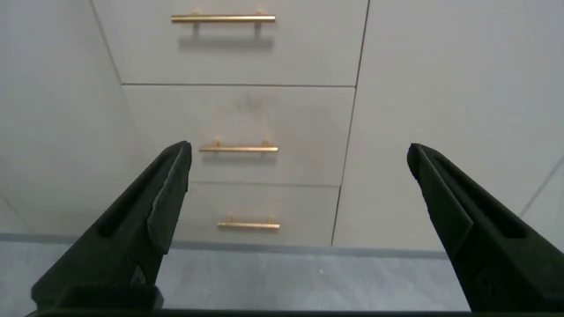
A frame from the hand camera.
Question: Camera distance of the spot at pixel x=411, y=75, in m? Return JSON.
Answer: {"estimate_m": 0.467}

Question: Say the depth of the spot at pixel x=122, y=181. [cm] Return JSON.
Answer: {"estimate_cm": 65.5}

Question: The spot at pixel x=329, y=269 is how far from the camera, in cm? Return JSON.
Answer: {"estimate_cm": 81.1}

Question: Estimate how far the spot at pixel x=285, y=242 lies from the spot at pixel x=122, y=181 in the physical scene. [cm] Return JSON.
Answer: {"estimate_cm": 43.7}

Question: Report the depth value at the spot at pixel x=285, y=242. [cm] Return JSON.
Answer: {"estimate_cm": 78.9}

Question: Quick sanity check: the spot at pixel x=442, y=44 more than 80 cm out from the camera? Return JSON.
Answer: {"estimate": false}

